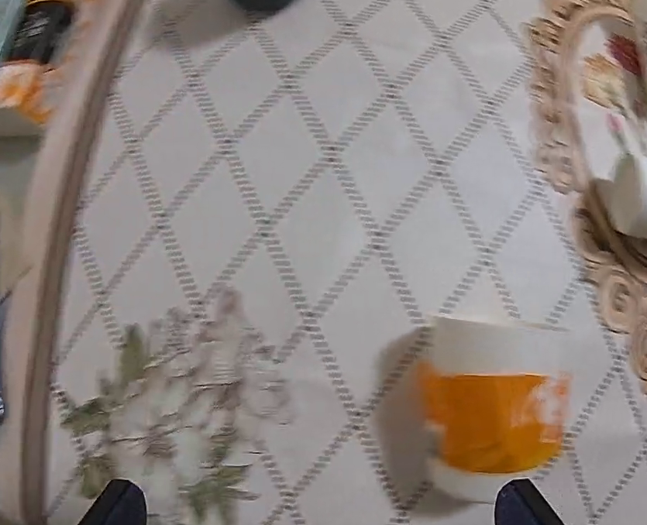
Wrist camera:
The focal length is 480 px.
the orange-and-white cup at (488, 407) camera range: 19.7 centimeters.
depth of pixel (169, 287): 28.3 centimeters.
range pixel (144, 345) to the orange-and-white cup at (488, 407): 20.2 centimeters.
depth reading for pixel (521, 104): 30.4 centimeters.
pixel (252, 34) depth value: 32.1 centimeters.
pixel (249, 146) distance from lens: 30.1 centimeters.
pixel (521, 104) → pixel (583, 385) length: 19.5 centimeters.
